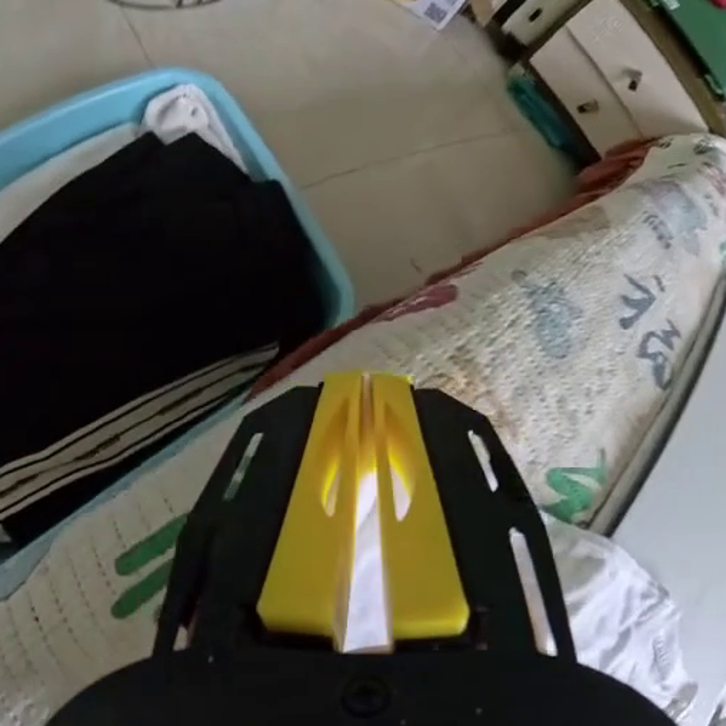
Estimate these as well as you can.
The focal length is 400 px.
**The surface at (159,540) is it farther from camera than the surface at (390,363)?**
nope

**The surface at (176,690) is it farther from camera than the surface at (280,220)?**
nope

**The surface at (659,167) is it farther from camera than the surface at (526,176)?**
nope

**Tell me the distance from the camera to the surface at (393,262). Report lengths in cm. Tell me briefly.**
Maybe 73.6 centimeters.

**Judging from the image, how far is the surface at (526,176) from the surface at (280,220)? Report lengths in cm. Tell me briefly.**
It comes to 88.5 centimeters.

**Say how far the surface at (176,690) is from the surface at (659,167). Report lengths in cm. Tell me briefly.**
Roughly 104.0 centimeters in a straight line.

